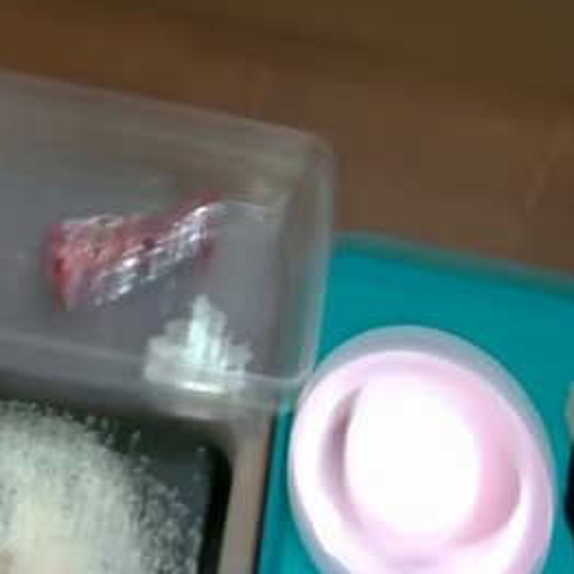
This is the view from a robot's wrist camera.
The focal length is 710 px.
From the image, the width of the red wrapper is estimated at 5.3 cm.
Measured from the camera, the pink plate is 49.3 cm away.
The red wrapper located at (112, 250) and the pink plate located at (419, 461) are 26.3 cm apart.
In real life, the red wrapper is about 12.2 cm long.
